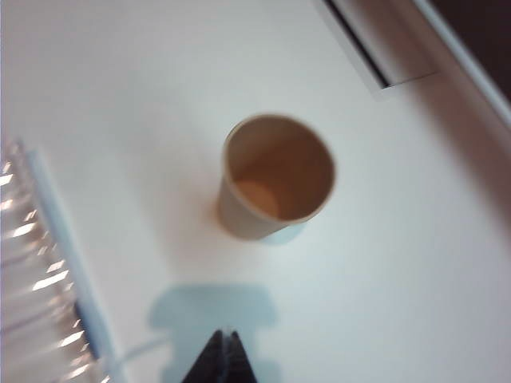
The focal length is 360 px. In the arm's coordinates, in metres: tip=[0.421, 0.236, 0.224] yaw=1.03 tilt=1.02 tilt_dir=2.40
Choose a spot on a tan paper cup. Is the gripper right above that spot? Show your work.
Tan paper cup: pixel (275, 176)
Spot straight below the gripper: (167, 348)
Gap right in the image ~ 0.068 m
Gap up in the image ~ 0.131 m
Image right, in the arm's axes = (cos(yaw), sin(yaw)) = (cos(1.03), sin(1.03)) = (0.515, 0.857)
Image up, in the arm's axes = (-sin(yaw), cos(yaw)) = (-0.857, 0.515)
Move = gap right * image right + gap up * image up = 0.068 * (0.515, 0.857) + 0.131 * (-0.857, 0.515) = (-0.077, 0.126) m
Goal = tip + move = (0.421, 0.236) + (-0.077, 0.126) = (0.344, 0.362) m
Distance to move = sqrt((-0.077)**2 + 0.126**2) = 0.148 m
Lined up (within 0.02 m)? 0.148 >= 0.02, so no
